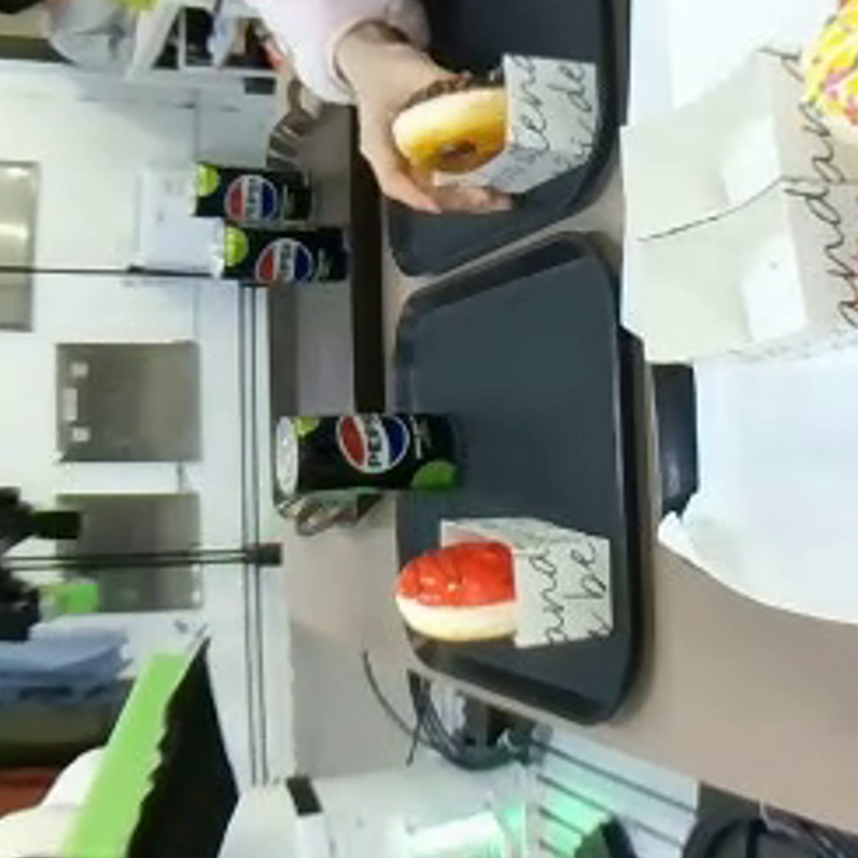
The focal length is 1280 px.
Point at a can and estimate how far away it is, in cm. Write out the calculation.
Position in the image: (351, 453)
Opposite edges: (279, 460), (454, 450)
Size in pixels = √((454 − 279)² + (460 − 450)²) = 175 px
Physical size ≈ 10.5 cm
Distance from the camera = focal length × physical size / size in pixels = 1280 × 10.5 / 175 = 76.8 cm
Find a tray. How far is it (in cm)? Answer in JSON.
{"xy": [513, 348], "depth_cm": 70.2}
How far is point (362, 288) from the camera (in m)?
0.93
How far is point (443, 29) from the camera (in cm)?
81.4
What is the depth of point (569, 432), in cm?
64.6
